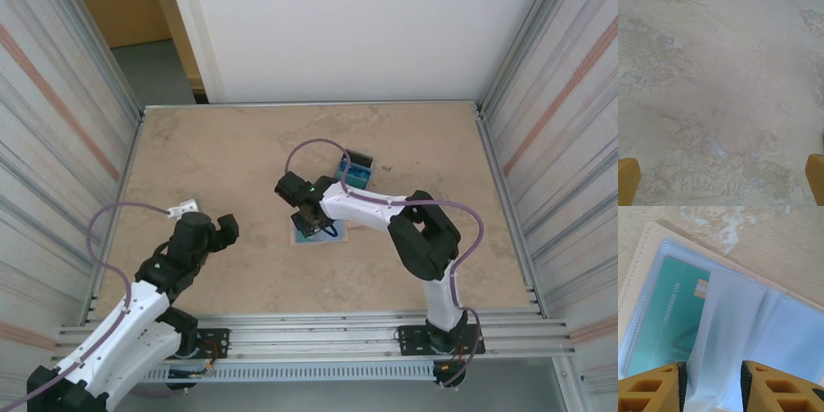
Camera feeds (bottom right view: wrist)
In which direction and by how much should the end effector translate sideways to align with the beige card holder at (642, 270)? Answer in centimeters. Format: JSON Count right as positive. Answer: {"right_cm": -4.7}
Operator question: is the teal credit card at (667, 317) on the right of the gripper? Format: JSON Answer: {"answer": false}
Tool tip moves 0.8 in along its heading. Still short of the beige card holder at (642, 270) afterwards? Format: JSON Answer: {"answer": true}
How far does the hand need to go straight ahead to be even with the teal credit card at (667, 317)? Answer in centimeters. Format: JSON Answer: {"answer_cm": 2.8}
